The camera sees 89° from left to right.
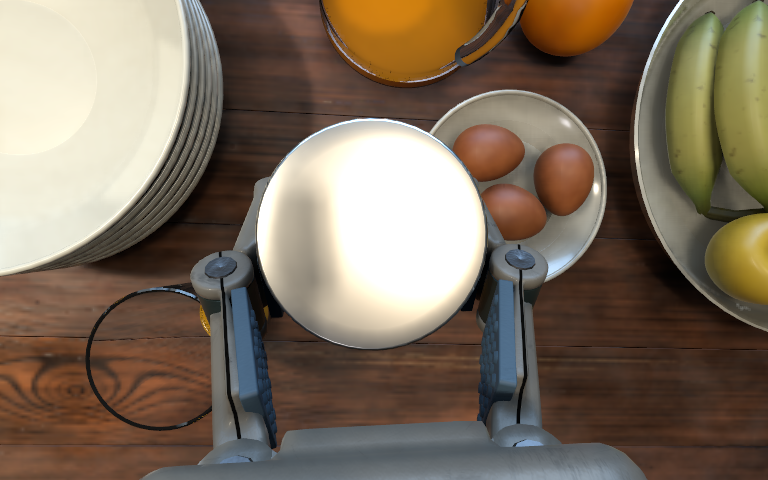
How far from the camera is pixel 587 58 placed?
1.071 ft

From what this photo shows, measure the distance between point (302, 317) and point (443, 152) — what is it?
52 millimetres

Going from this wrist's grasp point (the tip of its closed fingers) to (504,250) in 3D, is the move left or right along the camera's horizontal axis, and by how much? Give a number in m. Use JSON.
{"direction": "right", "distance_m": 0.038}

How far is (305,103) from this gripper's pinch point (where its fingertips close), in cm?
21.3

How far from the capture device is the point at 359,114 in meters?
0.32

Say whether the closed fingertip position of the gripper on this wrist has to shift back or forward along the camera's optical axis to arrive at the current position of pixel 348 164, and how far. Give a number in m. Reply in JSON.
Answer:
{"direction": "back", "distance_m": 0.044}

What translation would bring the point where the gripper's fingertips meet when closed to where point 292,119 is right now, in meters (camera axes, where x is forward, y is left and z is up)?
(0.177, 0.068, 0.091)

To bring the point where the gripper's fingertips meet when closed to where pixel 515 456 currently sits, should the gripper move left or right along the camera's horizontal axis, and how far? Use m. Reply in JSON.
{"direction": "right", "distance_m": 0.023}

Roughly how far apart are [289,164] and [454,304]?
0.05 meters

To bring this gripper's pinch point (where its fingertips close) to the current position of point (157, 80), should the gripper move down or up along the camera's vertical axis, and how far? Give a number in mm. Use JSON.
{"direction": "up", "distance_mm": 89}

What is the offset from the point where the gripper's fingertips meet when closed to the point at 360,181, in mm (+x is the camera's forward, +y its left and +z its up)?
(-44, 1, 8)

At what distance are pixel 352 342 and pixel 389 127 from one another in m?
0.05

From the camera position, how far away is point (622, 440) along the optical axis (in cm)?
33.9

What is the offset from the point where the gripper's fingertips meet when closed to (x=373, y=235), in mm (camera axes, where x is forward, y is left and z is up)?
(-43, -3, -5)

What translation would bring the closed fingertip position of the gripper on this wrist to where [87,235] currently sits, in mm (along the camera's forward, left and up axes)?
(73, 153, -3)

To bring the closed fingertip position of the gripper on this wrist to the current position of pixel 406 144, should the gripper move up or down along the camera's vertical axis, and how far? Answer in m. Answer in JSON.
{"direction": "up", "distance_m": 0.017}

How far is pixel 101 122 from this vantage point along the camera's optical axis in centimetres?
24.3

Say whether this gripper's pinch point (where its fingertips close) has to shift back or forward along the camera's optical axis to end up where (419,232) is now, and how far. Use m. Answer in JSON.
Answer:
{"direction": "back", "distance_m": 0.042}

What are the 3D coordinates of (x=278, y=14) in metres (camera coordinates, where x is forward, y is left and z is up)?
(0.310, 0.083, 0.178)

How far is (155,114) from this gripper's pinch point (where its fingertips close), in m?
0.17
